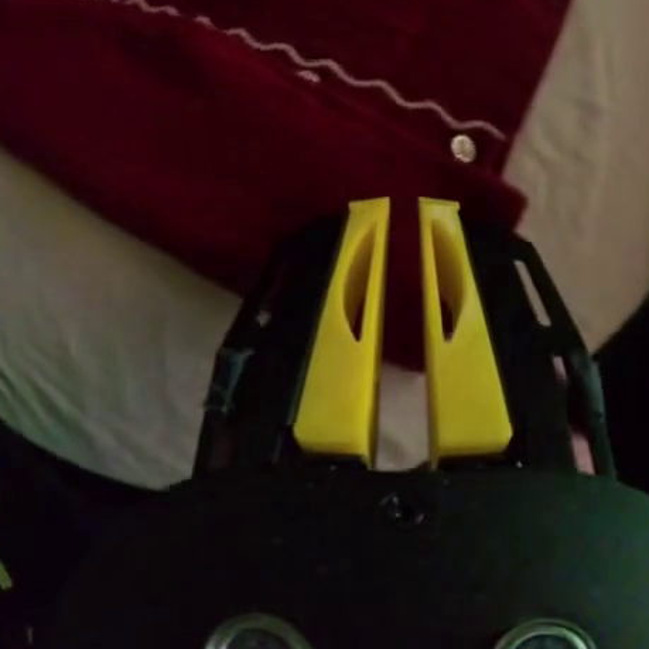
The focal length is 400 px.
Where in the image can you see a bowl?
can't see any bowl
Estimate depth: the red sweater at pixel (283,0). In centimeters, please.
21.2cm
